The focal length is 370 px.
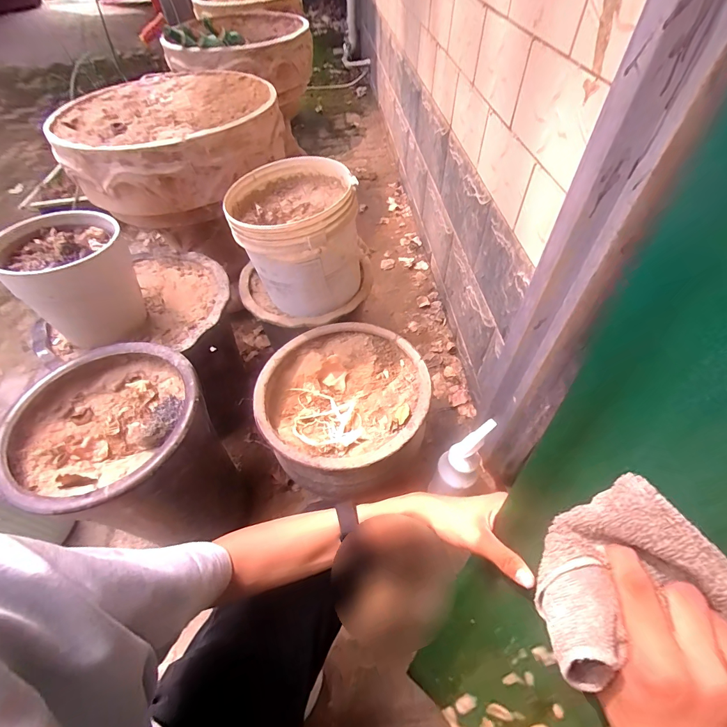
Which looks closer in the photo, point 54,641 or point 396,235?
point 54,641

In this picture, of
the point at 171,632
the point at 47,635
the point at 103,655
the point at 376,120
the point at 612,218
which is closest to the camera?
the point at 47,635

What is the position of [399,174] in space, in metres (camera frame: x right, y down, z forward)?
(0.179, -0.931, 1.877)

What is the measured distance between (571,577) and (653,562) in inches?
2.66

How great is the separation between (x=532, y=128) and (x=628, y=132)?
0.290 m

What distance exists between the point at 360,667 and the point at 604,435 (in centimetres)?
67.6

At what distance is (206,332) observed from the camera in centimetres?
73.8

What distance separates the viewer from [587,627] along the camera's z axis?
23.6 cm

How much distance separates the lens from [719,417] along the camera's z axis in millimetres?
238

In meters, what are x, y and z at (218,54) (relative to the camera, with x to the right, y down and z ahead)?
(-0.448, -0.956, 1.176)

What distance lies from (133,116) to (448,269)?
37.22 inches

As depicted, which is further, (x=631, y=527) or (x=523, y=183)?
(x=523, y=183)

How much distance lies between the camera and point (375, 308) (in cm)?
130.7

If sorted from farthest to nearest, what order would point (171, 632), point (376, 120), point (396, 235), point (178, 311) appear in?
point (376, 120) > point (396, 235) > point (178, 311) > point (171, 632)

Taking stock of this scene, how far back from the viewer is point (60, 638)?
23.2 centimetres

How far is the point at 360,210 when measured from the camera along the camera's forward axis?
168.8 cm

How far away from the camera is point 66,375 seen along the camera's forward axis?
0.614 m

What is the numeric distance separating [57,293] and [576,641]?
2.738ft

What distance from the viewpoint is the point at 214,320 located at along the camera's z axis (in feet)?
2.504

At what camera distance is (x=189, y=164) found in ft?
2.683

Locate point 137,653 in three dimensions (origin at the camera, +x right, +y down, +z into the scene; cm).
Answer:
(-16.8, 21.5, 26.9)

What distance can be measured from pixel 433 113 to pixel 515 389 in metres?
0.963
